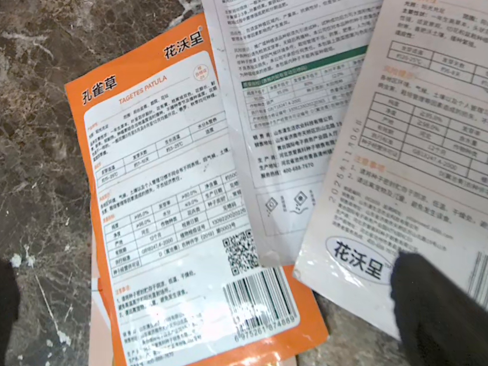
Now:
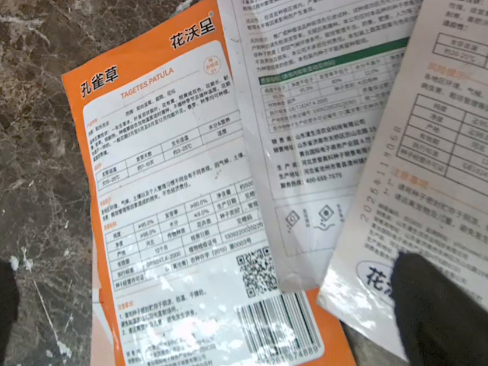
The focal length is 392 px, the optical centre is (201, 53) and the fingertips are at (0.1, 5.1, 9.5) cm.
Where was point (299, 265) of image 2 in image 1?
[277, 244]
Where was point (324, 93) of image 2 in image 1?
[298, 94]
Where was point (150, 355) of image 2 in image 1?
[145, 334]
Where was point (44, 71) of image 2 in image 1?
[48, 82]
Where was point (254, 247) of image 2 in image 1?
[238, 231]
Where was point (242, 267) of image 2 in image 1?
[227, 248]
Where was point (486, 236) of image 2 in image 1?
[433, 210]
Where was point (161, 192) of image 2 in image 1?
[156, 186]
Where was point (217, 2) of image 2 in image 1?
[205, 17]
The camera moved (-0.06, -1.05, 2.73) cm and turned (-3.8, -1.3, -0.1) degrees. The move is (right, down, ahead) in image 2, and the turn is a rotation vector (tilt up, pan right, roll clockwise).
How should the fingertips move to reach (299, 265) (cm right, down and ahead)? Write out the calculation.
Same point in image 1: (277, 244)
Lens distortion: small
Without the rotation = (277, 244) rotated by (3.8, 1.3, 0.1) degrees = (284, 214)
Shift in y = 214 - 265 = -51 px
Pixels from centre = 214 - 53 = 161 px
Depth = (focal length * move down - pixels from centre * move ahead) / shift = (392 * (-1.05) - 161 * 2.73) / (-51) = (-411.6 - 439.53) / (-51) = -851.13 / (-51) = 16.7 cm
Right of the camera ≈ 4.2 cm
Down from the camera ≈ 8.4 cm
Offset = (right, down, depth) - fingertips = (4.2, 8.4, 16.7) - (0.1, 5.1, 9.5) = (4.1, 3.3, 7.2) cm
Would closing now pinch that exact spot? no
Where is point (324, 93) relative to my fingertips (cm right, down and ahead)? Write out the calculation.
Same point in image 1: (298, 94)
Lens distortion: small
Without the rotation = (298, 94) rotated by (3.8, 1.3, 0.1) degrees = (307, 68)
Shift in y = 68 - 93 = -25 px
Pixels from centre = 68 - 53 = 15 px
Depth = (focal length * move down - pixels from centre * move ahead) / shift = (392 * (-1.05) - 15 * 2.73) / (-25) = (-411.6 - 40.95) / (-25) = -452.55 / (-25) = 18.1 cm
Right of the camera = (x - centre x) * depth / focal length = (324 - 201) * 18.1 / 392 = 5.7 cm
Down from the camera = (y - centre y) * depth / focal length = (93 - 53) * 18.1 / 392 = 1.8 cm
Offset = (right, down, depth) - fingertips = (5.7, 1.8, 18.1) - (0.1, 5.1, 9.5) = (5.6, -3.3, 8.6) cm
Would closing now pinch that exact spot? no
